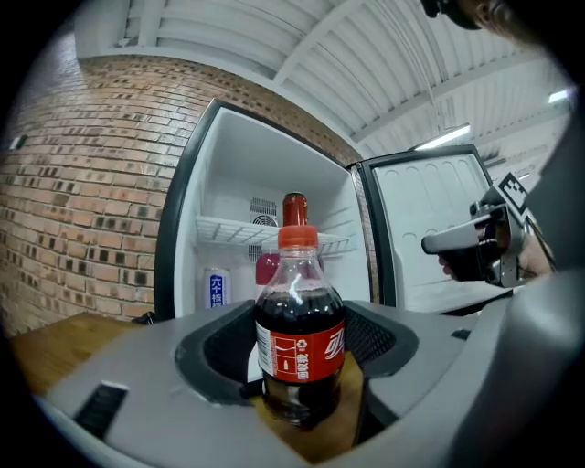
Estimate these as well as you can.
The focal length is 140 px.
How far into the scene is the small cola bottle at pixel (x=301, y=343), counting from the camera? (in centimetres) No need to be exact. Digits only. 8
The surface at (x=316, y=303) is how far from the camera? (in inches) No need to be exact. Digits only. 3
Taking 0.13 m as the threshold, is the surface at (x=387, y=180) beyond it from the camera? Yes
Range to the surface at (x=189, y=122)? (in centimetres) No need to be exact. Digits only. 48
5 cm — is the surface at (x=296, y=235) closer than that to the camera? No
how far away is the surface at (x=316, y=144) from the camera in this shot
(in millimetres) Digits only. 1107
